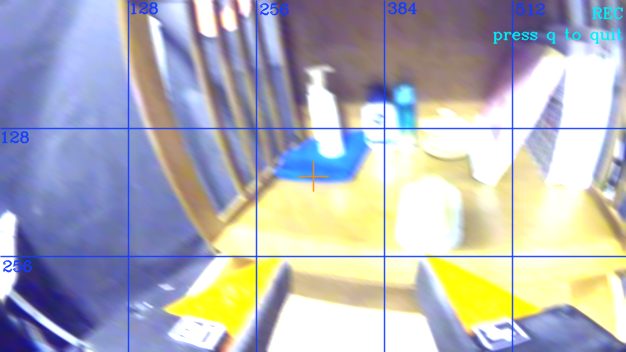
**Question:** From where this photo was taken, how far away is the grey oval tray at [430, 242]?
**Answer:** The camera depth at the grey oval tray at [430, 242] is 10.6in.

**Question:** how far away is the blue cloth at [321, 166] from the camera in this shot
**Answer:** Along the camera's viewing axis, the blue cloth at [321, 166] is 18.3in out.

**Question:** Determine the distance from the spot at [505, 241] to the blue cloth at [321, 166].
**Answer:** Between the spot at [505, 241] and the blue cloth at [321, 166], the distance is 12.2in.

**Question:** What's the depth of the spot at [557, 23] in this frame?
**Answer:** The estimated depth of the spot at [557, 23] from the camera is 10.0in.

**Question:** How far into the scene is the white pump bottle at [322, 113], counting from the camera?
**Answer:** In this image, the depth of the white pump bottle at [322, 113] is roughly 18.9in.

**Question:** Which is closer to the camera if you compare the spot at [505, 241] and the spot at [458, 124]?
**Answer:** Of the spot at [505, 241] and the spot at [458, 124], the lower depth value goes to the spot at [505, 241].

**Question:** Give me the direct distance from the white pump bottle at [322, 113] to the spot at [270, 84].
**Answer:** From the white pump bottle at [322, 113] to the spot at [270, 84] it is 4.4in.

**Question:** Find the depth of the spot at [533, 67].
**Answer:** The spot at [533, 67] is at a depth of 9.7in.

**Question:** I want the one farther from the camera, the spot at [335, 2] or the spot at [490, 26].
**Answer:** In this photo, of the spot at [335, 2] and the spot at [490, 26], the more distant one is the spot at [335, 2].

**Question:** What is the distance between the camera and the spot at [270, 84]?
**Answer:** From the lens, the spot at [270, 84] is about 18.5in away.

